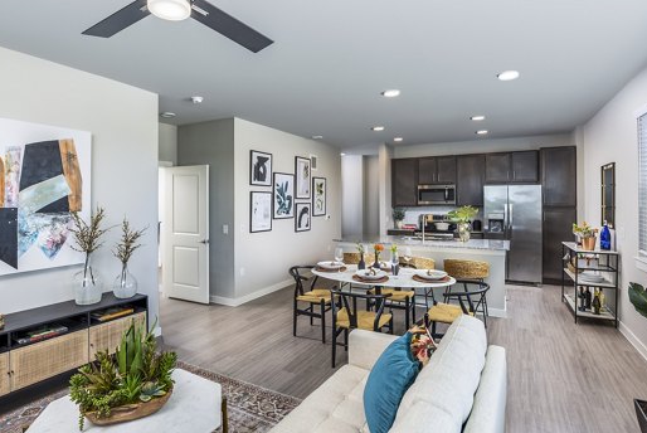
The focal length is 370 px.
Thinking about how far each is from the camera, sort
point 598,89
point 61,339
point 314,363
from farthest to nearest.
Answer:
point 598,89 → point 314,363 → point 61,339

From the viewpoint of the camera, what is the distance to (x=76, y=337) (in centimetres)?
284

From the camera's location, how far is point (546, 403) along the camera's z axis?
2796 millimetres

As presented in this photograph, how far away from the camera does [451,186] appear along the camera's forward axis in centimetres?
733

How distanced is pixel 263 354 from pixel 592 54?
12.7 ft

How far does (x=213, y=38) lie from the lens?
2548mm

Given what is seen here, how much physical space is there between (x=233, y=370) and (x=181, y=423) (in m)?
1.48

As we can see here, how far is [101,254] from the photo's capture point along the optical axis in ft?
11.2

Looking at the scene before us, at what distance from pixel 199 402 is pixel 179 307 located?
135 inches

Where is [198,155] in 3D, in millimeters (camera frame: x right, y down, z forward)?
(-1895, -926, 5393)

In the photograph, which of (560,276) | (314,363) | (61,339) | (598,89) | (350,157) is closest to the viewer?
(61,339)

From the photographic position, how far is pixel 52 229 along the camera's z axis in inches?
117

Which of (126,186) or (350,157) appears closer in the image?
(126,186)

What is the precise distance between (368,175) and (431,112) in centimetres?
555

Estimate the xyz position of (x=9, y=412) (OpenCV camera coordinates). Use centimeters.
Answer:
(-221, 138, 253)

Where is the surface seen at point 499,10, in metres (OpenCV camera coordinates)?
(1.08, -1.27, 2.25)

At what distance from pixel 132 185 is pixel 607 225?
540 cm

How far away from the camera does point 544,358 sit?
3.57 metres

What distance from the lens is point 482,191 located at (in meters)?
7.05

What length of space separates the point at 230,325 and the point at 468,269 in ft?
9.46

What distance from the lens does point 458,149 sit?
7.43 metres

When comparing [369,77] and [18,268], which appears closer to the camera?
[18,268]

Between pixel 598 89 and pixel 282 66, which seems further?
pixel 598 89
